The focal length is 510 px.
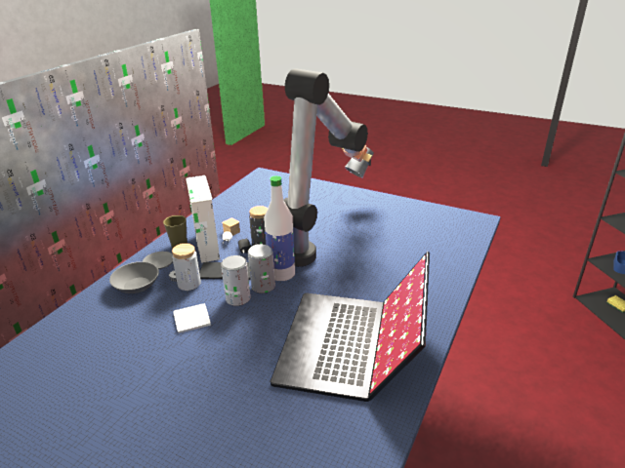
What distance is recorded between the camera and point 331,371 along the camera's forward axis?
1127 mm

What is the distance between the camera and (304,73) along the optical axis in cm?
128.9

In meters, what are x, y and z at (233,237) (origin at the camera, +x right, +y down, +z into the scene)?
(-0.253, 0.011, 1.638)

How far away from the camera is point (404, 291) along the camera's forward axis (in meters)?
1.21

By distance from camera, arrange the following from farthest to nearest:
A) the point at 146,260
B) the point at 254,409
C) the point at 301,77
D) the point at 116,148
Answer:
the point at 116,148, the point at 146,260, the point at 301,77, the point at 254,409

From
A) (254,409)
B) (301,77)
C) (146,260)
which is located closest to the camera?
(254,409)

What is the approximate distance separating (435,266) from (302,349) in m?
0.51

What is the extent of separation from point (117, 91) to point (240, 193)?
54.1 cm

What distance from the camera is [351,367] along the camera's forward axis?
113.7 cm

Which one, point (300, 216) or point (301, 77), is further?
point (300, 216)

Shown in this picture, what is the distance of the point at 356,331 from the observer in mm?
1235

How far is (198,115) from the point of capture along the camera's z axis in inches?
80.16

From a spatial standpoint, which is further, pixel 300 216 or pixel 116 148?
pixel 116 148

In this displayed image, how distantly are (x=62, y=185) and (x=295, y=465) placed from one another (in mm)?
1101

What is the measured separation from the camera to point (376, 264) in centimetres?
149.4

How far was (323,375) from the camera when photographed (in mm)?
1117

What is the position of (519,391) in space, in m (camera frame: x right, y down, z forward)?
(0.882, 0.673, 2.177)

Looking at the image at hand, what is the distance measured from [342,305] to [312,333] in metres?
0.13

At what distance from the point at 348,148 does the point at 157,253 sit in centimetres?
65.8

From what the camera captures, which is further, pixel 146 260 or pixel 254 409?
pixel 146 260

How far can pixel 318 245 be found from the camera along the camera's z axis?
5.215 feet

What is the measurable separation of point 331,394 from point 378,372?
4.30 inches

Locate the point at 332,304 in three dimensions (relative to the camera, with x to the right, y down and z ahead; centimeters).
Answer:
(5.2, 18.4, 132.4)
